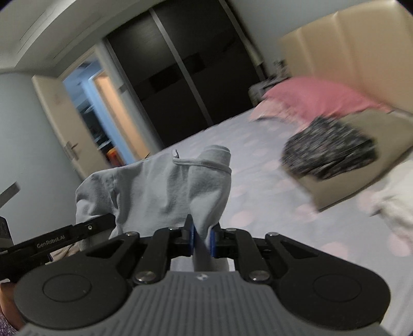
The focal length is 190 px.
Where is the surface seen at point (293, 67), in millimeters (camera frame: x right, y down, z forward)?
(816, -949, 1408)

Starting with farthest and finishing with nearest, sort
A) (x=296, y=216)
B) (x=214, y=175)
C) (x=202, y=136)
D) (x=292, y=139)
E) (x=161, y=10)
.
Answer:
(x=161, y=10)
(x=202, y=136)
(x=292, y=139)
(x=296, y=216)
(x=214, y=175)

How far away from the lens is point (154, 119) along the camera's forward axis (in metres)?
2.585

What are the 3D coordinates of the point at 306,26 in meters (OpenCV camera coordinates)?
(0.704, -0.992, 0.878)

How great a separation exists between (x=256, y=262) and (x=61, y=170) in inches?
98.69

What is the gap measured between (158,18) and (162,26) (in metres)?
0.159

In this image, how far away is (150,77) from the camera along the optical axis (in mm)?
2343

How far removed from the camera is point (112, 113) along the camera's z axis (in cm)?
376.0

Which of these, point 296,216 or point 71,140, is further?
point 71,140

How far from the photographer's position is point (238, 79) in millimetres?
2379

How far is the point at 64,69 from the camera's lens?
211.7 cm

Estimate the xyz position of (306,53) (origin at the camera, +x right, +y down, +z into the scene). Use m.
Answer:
(0.784, -0.902, 1.098)

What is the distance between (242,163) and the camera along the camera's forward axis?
2.676 feet

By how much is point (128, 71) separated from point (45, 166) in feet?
5.472

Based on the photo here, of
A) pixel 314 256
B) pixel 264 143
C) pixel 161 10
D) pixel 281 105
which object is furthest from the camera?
pixel 161 10

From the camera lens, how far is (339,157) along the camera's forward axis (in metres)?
0.416

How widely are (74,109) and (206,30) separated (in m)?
2.232

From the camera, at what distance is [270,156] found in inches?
29.55

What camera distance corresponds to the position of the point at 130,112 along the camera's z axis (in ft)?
8.251

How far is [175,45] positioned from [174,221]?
2.695 metres

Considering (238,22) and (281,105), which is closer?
(281,105)

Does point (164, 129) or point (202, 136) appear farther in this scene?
point (164, 129)

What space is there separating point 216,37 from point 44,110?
8.022ft
